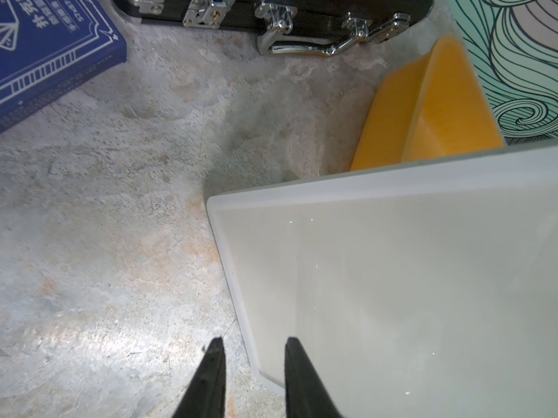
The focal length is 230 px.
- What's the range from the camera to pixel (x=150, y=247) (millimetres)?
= 161
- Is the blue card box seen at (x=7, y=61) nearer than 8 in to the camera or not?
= yep
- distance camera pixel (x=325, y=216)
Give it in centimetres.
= 12.0
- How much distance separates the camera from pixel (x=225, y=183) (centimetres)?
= 19.4
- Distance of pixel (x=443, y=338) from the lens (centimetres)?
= 10.5
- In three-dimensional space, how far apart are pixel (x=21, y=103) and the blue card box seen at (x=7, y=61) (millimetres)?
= 18
